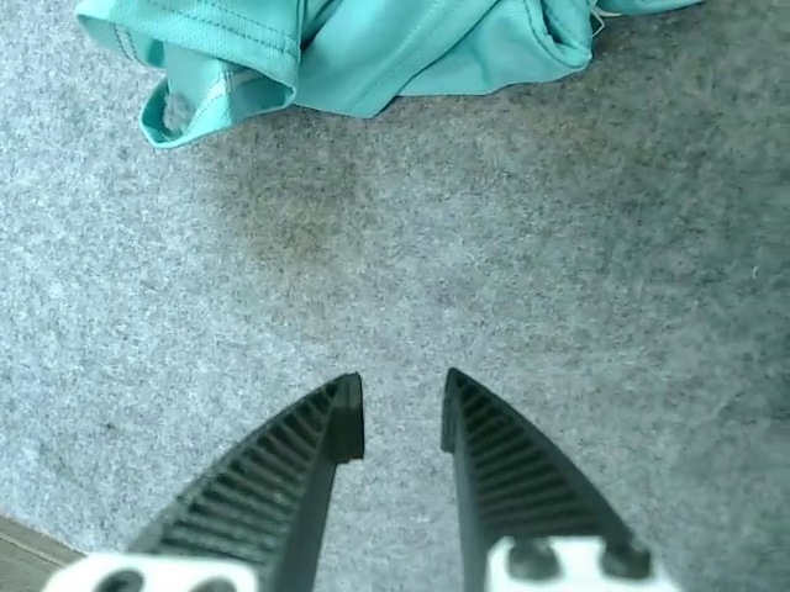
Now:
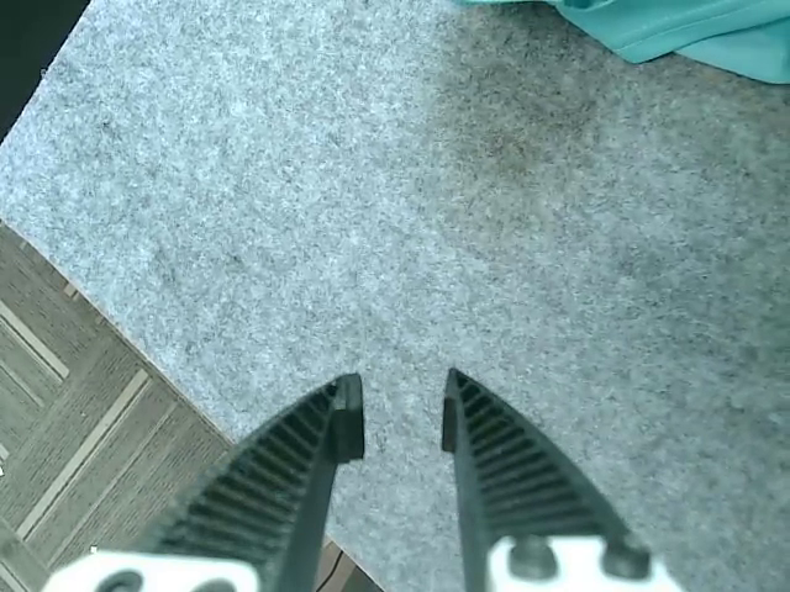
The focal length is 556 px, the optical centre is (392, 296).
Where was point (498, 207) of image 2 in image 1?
[312, 290]
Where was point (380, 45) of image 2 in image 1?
[152, 185]
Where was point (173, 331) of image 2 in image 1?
[82, 513]
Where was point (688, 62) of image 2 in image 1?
[415, 98]
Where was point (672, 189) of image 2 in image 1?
[452, 215]
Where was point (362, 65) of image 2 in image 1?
[144, 210]
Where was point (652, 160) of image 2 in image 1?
[424, 196]
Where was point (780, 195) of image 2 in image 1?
[546, 183]
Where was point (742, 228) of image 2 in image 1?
[526, 226]
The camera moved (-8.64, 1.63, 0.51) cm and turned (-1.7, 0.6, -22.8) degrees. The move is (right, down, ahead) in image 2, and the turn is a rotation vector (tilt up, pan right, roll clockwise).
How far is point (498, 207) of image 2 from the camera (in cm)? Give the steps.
In image 1: (312, 290)
Lens distortion: small
Corrected for the turn = (312, 290) rotated by (1.7, -0.6, 22.8) degrees = (318, 242)
Parallax in x = 318 - 498 = -180 px
Pixels from centre = 318 - 392 = -74 px
Depth = (focal length × move right - pixels from centre × move ahead) / parallax = (556 × (-8.64) - (-74) × 0.51) / (-180) = (-4803.84 - (-37.74)) / (-180) = -4766.1 / (-180) = 26.5 cm
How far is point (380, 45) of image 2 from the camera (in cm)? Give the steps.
In image 1: (152, 185)
Lens distortion: small
Corrected for the turn = (152, 185) rotated by (1.7, -0.6, 22.8) degrees = (209, 81)
Parallax in x = 209 - 380 = -171 px
Pixels from centre = 209 - 392 = -183 px
Depth = (focal length × move right - pixels from centre × move ahead) / parallax = (556 × (-8.64) - (-183) × 0.51) / (-171) = (-4803.84 - (-93.33)) / (-171) = -4710.51 / (-171) = 27.5 cm
